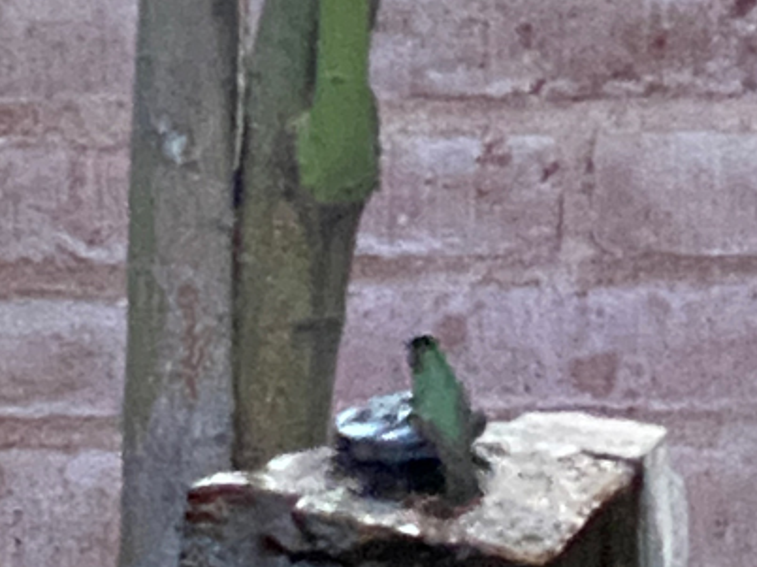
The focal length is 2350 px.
is the green object seen at (x=445, y=419) thinner than 0.015 metres across
(1) Yes
(2) No
2
Give the depth of the green object seen at (x=445, y=419) relative to the camera.
(1) 1.24 metres
(2) 0.58 metres
1
How big is the green object seen at (x=445, y=419) along its longest side?
(1) 0.09 metres
(2) 0.19 metres
1
